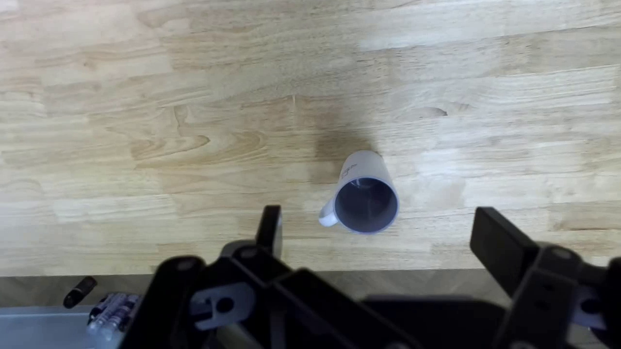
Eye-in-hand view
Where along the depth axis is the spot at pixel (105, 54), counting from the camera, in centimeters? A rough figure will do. 55 cm
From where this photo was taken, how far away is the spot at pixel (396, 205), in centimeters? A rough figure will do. 45 cm
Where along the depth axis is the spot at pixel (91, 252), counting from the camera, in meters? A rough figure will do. 0.71 m
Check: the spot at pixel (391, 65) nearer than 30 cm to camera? No
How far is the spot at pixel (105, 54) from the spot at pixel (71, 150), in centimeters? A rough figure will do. 19 cm
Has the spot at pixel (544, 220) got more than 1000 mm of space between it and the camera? No
